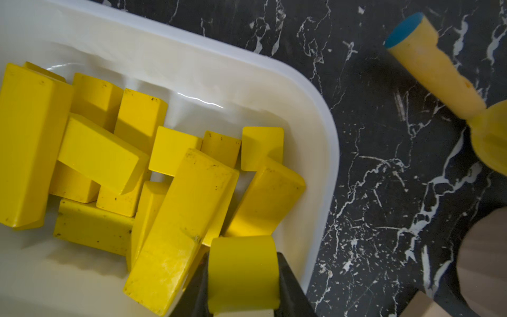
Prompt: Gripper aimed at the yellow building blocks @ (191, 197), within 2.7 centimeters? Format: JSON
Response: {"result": false}

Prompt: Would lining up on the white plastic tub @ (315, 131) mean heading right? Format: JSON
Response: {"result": true}

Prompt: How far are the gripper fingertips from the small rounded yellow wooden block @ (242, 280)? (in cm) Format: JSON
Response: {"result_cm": 1.8}

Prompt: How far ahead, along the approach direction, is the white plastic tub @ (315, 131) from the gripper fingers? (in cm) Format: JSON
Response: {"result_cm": 3.7}

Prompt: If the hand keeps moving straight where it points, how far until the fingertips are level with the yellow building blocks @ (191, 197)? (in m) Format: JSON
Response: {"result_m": 0.022}

